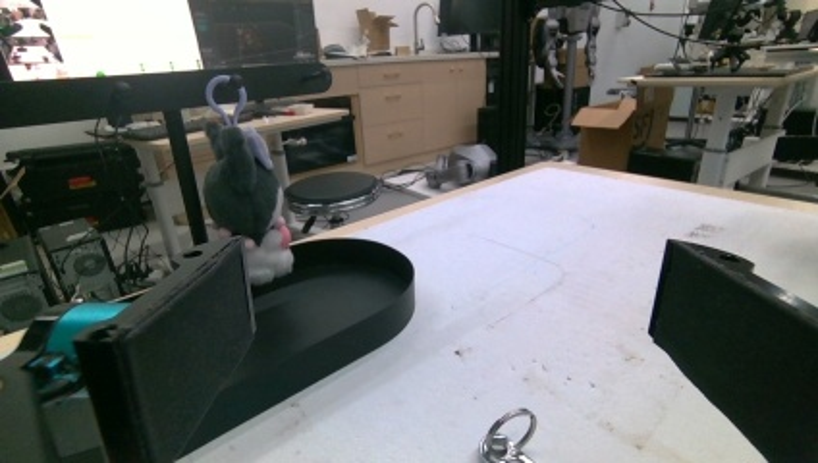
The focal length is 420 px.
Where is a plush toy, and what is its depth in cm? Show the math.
Pixel: (242, 188)
Edges: (206, 93), (273, 278)
Apparent size = √((273 - 206)² + (278 - 93)²) = 197 px
Real size ≈ 15.0 cm
Depth = focal length · real size / apparent size = 420 · 15.0 / 197 = 32.0 cm
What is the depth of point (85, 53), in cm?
134.2
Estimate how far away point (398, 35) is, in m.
3.435
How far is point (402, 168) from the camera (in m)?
3.453
